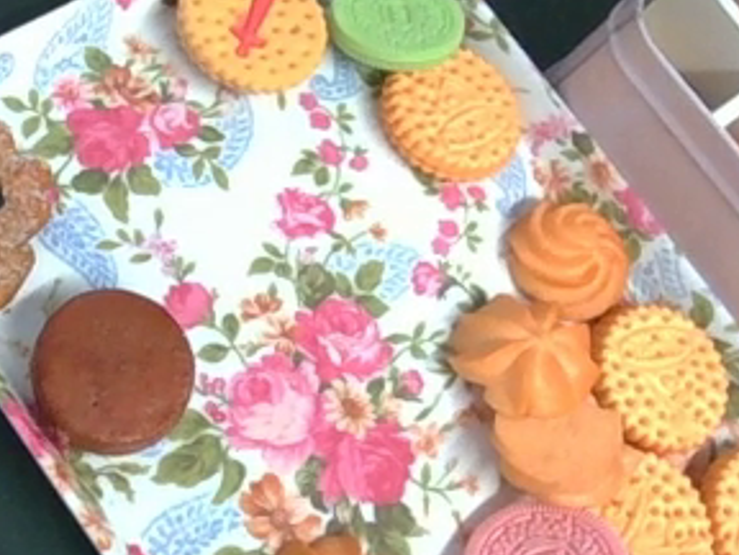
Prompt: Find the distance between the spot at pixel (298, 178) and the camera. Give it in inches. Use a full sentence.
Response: Measured from the camera, the spot at pixel (298, 178) is 13.9 in away.

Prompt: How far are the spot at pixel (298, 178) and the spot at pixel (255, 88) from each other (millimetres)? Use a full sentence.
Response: In the real scene, the spot at pixel (298, 178) and the spot at pixel (255, 88) are separated by 31 mm, point to point.

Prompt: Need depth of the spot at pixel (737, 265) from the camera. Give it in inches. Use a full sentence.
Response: In this image, the depth of the spot at pixel (737, 265) is roughly 14.8 in.

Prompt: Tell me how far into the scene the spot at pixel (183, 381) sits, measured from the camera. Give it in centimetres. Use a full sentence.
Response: In camera coordinates, the spot at pixel (183, 381) has a depth of 29.6 cm.

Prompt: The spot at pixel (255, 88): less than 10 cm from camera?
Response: no

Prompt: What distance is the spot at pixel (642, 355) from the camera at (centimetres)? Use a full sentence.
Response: The range from the camera to the spot at pixel (642, 355) is 36.8 cm.

